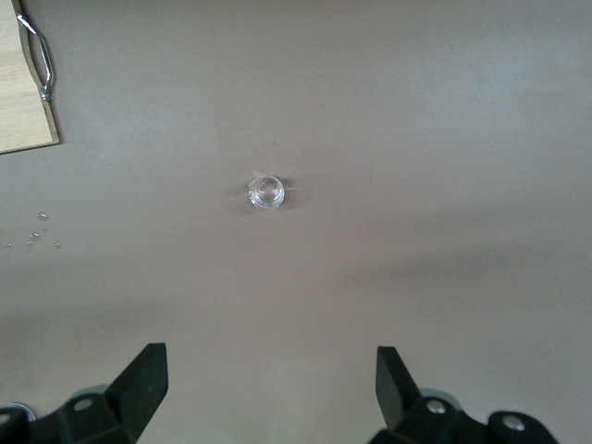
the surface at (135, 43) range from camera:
512mm
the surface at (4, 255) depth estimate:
567mm
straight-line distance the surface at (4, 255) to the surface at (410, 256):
653mm
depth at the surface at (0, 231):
559mm
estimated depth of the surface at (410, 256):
583mm
